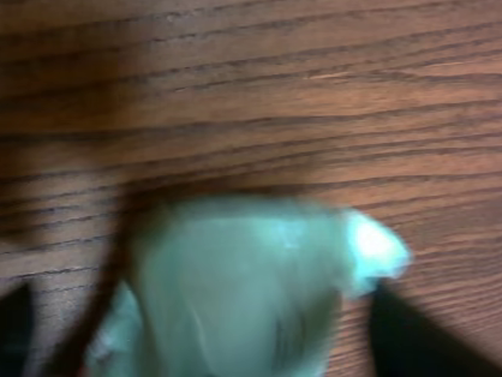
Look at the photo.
distance from camera to the crinkled pale-green packet in cm? Roughly is fine. Say it as you would aloud.
Answer: eleven centimetres
Is the crinkled pale-green packet to your left, gripper-wise? True or false?
Answer: false
